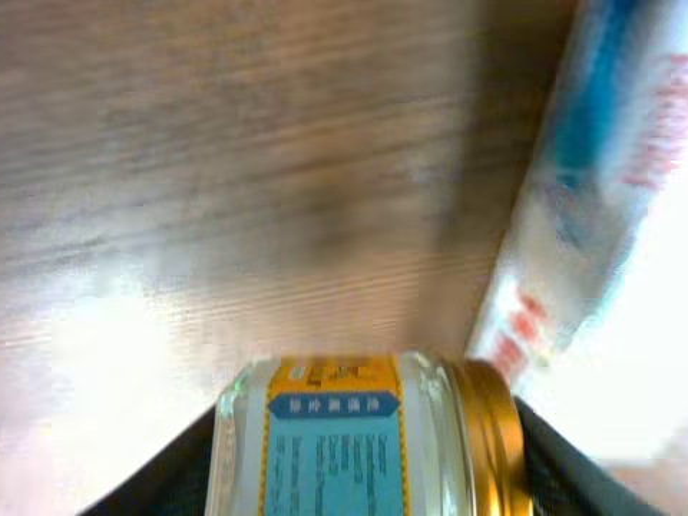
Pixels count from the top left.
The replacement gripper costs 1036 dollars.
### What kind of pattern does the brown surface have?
Streaky wood grain

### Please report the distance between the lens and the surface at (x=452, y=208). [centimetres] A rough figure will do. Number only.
11

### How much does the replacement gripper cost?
1036 dollars

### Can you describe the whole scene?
A jar with a blue and orange label and a gold-coloured lid lies sideways at the bottom of the view, with dark shapes on either side of it. Behind it is a blurry brown wooden surface with a bright glare at the lower left. On the right is an out-of-focus white item with blue and red markings, possibly a packet.

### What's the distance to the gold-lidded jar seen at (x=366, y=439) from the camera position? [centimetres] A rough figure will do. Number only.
7

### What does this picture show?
A close view of a jar with a gold-coloured lid lying on its side at the bottom edge, above a blurry brown wooden surface with a colourful packet at the right.

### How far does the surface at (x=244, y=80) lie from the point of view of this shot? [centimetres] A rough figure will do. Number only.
9

